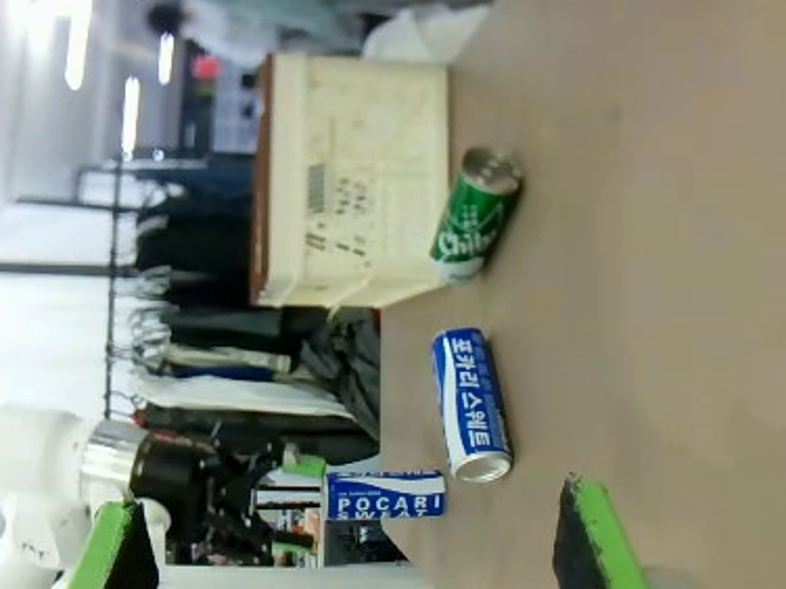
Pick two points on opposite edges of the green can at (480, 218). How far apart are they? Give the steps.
Physical size ≈ 5.3 cm
Edges: (447, 207), (504, 227)
Size in the image = √((504 - 447)² + (227 - 207)²) = 60 px
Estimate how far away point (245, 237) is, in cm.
199.5
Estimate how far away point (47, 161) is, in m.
4.28
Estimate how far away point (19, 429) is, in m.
0.70
